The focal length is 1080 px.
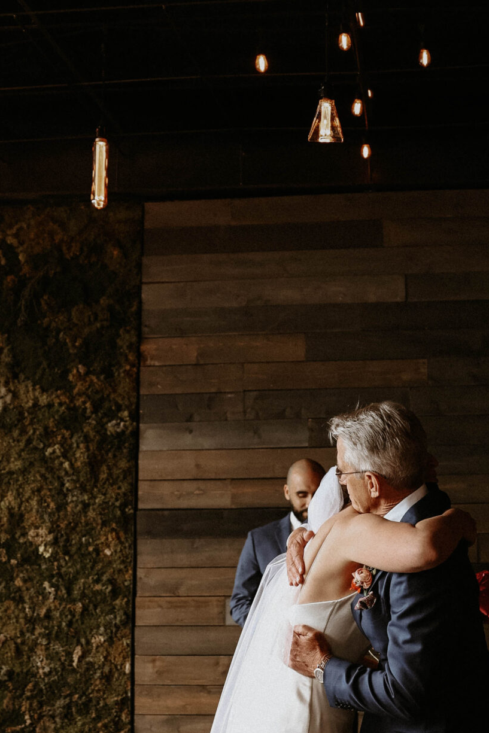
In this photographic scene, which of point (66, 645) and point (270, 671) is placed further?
point (66, 645)

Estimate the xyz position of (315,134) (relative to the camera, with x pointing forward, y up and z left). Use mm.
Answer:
(3639, 769, -239)

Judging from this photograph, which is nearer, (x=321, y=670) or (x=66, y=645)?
(x=321, y=670)

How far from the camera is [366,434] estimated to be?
2551mm

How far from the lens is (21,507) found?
19.3ft

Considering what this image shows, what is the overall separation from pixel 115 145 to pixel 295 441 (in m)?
1.94

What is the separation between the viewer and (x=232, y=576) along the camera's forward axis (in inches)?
220

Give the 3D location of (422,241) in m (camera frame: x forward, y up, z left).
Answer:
(5.78, 0.67, -0.96)

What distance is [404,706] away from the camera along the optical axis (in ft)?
7.71

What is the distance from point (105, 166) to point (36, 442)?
2501 millimetres

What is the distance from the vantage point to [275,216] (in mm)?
5968

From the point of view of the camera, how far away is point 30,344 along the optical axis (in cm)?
603

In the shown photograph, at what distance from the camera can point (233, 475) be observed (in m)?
5.70

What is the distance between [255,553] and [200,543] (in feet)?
3.19

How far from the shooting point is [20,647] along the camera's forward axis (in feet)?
18.8

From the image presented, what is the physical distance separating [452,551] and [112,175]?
422 cm

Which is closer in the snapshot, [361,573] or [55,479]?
[361,573]

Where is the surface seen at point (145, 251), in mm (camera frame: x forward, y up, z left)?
(6042, 629, 535)

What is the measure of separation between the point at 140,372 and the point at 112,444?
42 cm

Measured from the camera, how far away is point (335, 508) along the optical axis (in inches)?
116

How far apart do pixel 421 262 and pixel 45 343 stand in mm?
2089
